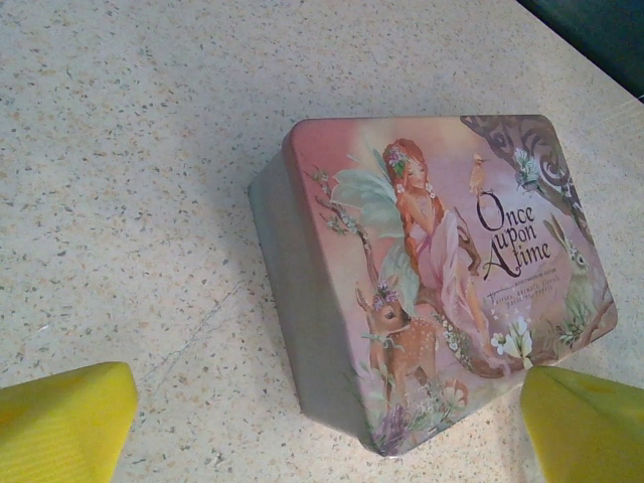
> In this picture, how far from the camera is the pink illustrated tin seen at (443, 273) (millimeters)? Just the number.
229
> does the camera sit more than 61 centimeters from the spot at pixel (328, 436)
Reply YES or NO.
NO
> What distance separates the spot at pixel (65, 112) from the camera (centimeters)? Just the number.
23.3
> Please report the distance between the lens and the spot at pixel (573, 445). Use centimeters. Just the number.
7.6
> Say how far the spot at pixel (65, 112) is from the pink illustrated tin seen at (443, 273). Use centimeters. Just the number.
24.5
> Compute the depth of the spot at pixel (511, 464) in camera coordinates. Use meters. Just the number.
0.333
